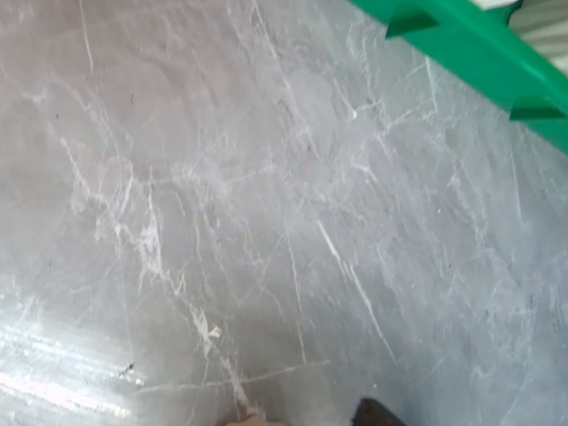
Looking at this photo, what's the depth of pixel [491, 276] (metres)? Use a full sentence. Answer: In camera coordinates, pixel [491, 276] has a depth of 0.400 metres.
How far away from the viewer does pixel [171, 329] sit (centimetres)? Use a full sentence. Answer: In camera coordinates, pixel [171, 329] has a depth of 24.6 centimetres.
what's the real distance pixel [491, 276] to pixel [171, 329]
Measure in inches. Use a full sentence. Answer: The segment joining pixel [491, 276] and pixel [171, 329] has a length of 10.2 inches.
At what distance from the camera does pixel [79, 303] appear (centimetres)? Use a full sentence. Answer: Pixel [79, 303] has a depth from the camera of 21.1 centimetres.
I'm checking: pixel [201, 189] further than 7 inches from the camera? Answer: Yes
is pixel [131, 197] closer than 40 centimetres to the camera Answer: Yes
